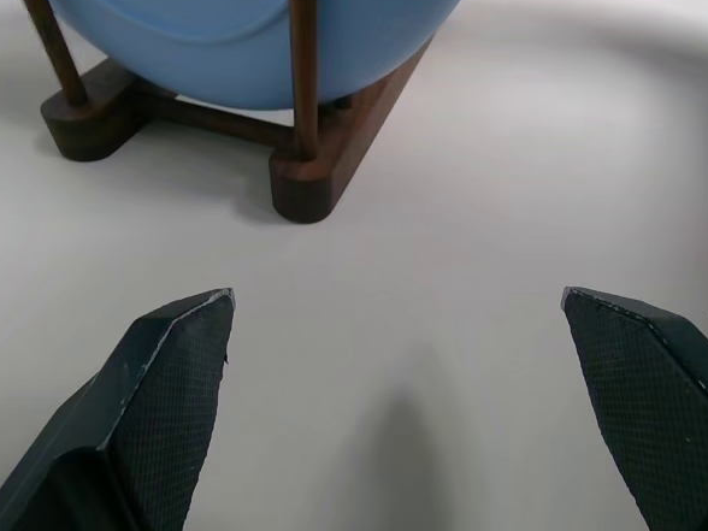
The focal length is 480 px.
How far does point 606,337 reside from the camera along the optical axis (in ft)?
0.280

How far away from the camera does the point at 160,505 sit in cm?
6.5

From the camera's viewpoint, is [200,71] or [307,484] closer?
[307,484]

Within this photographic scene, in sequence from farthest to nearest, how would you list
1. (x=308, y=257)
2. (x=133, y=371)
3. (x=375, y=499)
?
(x=308, y=257), (x=375, y=499), (x=133, y=371)

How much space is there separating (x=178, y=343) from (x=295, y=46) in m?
0.091

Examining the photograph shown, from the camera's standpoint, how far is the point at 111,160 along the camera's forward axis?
179 mm

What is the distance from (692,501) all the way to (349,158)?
141 mm

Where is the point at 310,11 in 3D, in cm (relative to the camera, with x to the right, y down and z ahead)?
(-1.1, -6.5, 12.1)

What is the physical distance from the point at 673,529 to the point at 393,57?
14.2 cm

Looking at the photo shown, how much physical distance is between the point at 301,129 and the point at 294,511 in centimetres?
11.2

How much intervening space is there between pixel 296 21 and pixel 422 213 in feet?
0.251

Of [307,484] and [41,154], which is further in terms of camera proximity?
[41,154]

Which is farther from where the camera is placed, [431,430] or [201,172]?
[201,172]

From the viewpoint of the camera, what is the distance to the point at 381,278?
0.150 m

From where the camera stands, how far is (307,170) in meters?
0.158

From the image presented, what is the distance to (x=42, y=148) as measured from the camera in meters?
0.182

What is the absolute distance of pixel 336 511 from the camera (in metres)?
0.106

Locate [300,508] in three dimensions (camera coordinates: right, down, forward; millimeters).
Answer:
(-12, 54, 106)

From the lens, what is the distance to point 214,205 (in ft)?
0.552

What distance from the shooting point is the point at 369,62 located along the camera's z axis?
152 mm

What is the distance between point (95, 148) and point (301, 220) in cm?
8.9

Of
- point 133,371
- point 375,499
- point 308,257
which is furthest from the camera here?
point 308,257

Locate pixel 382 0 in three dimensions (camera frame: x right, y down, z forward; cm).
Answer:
(0.8, -7.4, 13.1)
